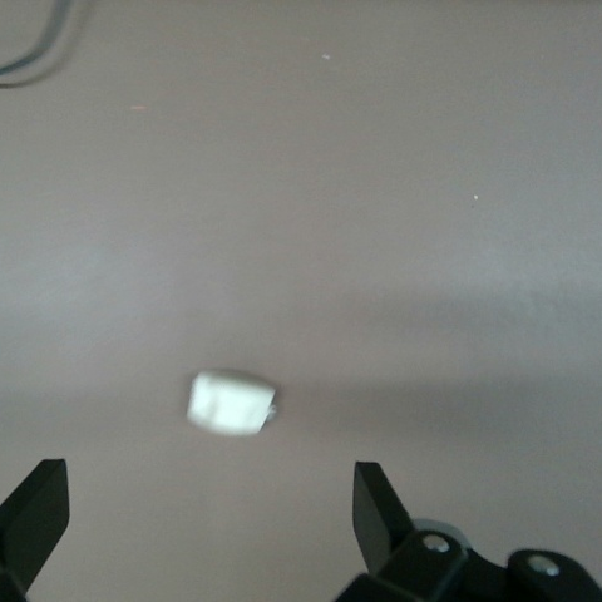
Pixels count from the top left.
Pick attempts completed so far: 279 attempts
> width check, the thing located at column 231, row 403 vs 4 cm: is it wider
Yes.
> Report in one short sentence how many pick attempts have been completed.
279 pick attempts have been completed so far.
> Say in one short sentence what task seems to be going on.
The gripper seems to be moving to pick up a small white object from a plain grey surface.
> What distance is the thing located at column 231, row 403 from the camera at in cm?
The depth is 37.6 cm.
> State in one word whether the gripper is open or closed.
Open
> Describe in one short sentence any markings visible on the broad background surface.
The smooth grey surface has a few tiny pale specks and a small reddish mark.
